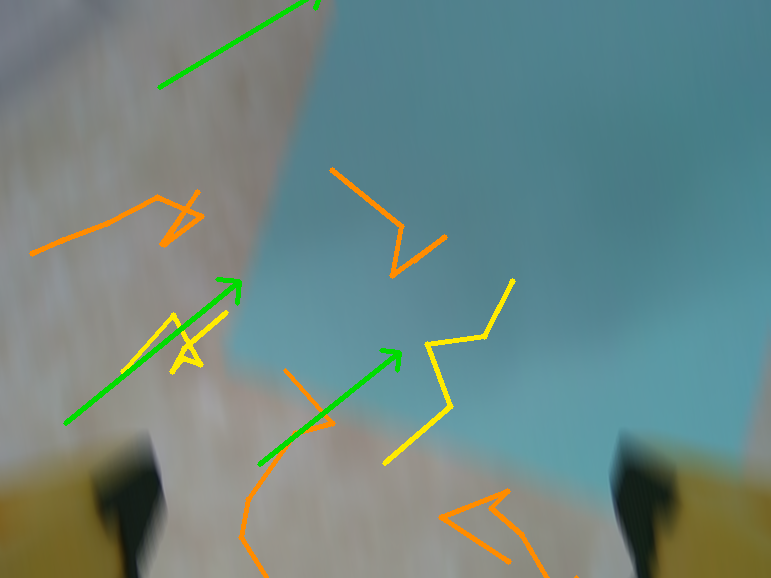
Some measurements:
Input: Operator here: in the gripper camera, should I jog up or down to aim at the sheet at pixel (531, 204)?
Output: Up
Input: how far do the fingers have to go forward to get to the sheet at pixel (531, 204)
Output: 11.2 cm
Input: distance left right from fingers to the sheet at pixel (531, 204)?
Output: Right: 5.7 cm
